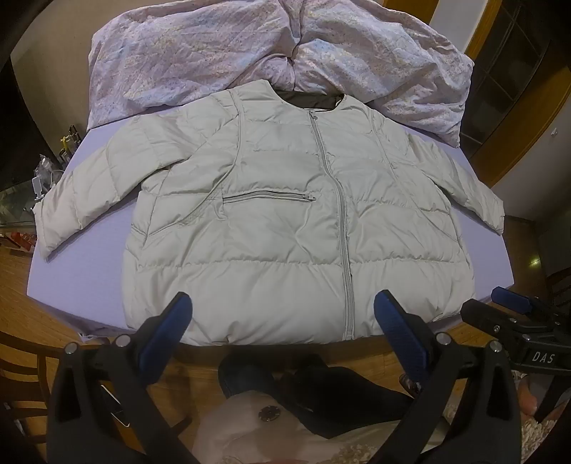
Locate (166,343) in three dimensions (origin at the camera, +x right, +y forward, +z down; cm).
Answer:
(-5.3, 7.8, 5.0)

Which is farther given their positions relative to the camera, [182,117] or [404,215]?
[182,117]

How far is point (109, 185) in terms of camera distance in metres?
0.297

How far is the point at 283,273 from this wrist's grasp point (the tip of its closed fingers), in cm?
12.1

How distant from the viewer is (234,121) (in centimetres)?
39.3

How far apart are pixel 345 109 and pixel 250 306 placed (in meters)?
0.478

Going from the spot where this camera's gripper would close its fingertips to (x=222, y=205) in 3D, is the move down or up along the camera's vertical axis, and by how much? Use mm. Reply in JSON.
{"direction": "up", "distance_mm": 72}

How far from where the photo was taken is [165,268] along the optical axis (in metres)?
0.241

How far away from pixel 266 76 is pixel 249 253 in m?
0.431

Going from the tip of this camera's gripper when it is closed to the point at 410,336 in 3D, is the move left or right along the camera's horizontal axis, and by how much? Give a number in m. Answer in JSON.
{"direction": "right", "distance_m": 0.052}

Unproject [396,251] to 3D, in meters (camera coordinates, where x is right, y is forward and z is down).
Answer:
(0.159, 0.284, 0.028)

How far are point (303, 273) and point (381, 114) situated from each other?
19.35 inches

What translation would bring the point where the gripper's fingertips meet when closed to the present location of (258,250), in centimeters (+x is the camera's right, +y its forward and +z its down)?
(-3.1, 13.0, -1.4)

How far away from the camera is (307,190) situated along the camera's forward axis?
0.308 metres

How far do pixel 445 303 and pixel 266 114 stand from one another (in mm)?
475

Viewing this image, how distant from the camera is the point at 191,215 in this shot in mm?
280

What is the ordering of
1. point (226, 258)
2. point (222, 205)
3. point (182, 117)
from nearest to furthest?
point (226, 258) → point (222, 205) → point (182, 117)

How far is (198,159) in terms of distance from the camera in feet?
1.074

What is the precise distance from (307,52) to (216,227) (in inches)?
18.62

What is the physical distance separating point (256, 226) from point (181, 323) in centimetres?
18.9

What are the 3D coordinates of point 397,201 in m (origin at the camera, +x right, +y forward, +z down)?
(0.195, 0.341, -0.054)

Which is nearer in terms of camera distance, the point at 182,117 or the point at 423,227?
the point at 423,227

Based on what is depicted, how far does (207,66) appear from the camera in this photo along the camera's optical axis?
1.232ft

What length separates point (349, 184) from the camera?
1.104 feet

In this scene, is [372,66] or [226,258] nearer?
[226,258]

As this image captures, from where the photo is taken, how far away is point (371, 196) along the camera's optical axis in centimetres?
33.4

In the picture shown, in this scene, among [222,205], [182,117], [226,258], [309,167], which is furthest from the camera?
[182,117]
